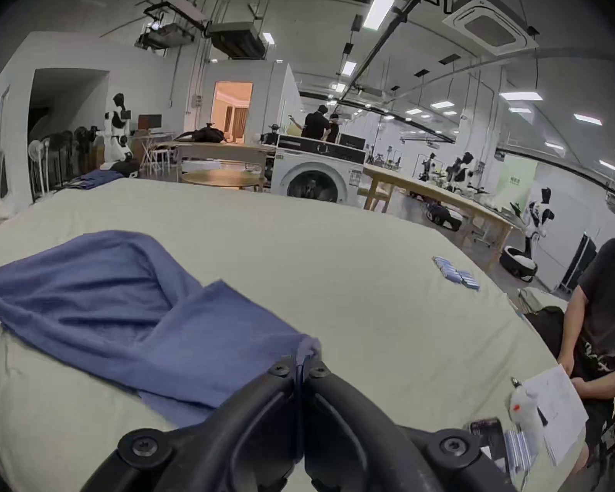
Along the viewing direction, how far away is the spot at pixel 354,71? Approx. 5.60 meters.
I'm trying to figure out if the spot at pixel 177,196 or the spot at pixel 353,369 is closer to the camera. Which? The spot at pixel 353,369.
Depth to the spot at pixel 367,194, please. Approx. 1.55 meters.
Estimate how far the spot at pixel 177,196 lies from the spot at pixel 157,174 in the physical scene. Approx. 3.72 meters.
How far is the spot at pixel 353,369 away from the spot at pixel 364,98? Approx. 9.20 meters.
Let me know the depth of the spot at pixel 364,98. Approx. 7.06 meters.
